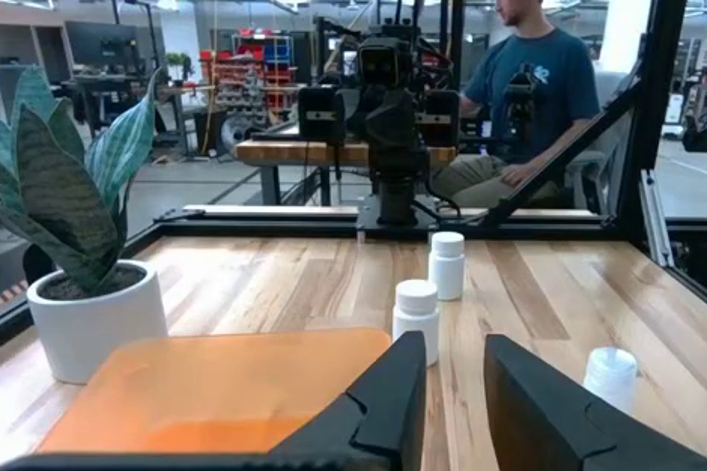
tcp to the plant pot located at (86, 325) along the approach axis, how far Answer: 24.5 centimetres
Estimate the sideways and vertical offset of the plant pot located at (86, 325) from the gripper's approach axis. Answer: left 27.0 centimetres; down 11.2 centimetres
